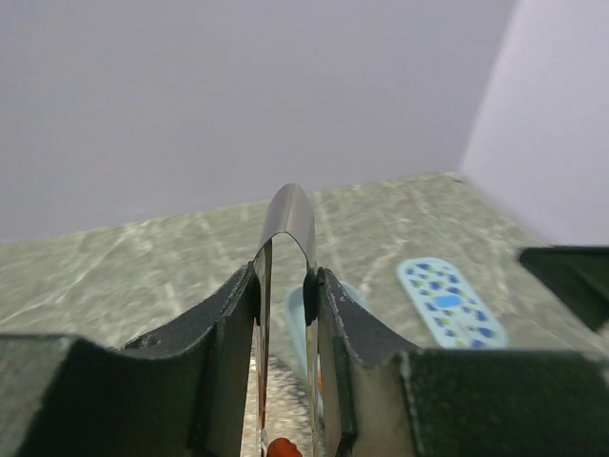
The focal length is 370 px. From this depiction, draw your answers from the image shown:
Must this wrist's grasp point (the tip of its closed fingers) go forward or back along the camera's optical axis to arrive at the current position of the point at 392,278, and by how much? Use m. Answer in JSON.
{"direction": "forward", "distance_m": 0.429}

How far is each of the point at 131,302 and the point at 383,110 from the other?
1.807 feet

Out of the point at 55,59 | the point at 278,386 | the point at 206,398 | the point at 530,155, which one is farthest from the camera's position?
the point at 530,155

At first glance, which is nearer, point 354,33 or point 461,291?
point 461,291

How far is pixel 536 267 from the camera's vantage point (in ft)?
0.958

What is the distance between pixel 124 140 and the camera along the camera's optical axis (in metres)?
0.572

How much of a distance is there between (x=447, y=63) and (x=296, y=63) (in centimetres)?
30.9

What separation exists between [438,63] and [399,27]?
12.1 cm

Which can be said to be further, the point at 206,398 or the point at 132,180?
the point at 132,180

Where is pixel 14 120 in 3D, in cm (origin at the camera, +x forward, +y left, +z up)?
(50.4, 39.5, 15.1)

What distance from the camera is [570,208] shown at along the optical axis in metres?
0.664

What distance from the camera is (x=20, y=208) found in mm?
568

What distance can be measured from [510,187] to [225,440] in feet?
2.731

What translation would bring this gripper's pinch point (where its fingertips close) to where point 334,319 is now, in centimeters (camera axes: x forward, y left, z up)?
(-5.6, -1.4, -0.4)

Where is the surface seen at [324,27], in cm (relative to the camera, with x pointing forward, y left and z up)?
(58.2, -3.4, 32.1)

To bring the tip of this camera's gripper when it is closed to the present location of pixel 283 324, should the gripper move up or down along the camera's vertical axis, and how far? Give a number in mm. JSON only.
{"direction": "down", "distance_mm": 105}

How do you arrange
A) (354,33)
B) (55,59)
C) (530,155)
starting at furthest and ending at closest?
1. (530,155)
2. (354,33)
3. (55,59)

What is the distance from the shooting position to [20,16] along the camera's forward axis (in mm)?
447

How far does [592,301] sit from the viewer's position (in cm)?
26.1

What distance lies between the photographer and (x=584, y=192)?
636 millimetres

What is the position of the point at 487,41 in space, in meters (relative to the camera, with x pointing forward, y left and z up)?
(0.708, -0.355, 0.364)

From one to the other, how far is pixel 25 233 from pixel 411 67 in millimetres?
720

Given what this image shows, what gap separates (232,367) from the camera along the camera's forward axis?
90 mm

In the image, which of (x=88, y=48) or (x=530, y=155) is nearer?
(x=88, y=48)

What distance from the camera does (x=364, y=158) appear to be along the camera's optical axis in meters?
0.768

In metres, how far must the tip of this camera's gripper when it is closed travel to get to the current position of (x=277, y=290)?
0.400

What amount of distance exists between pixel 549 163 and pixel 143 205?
740mm
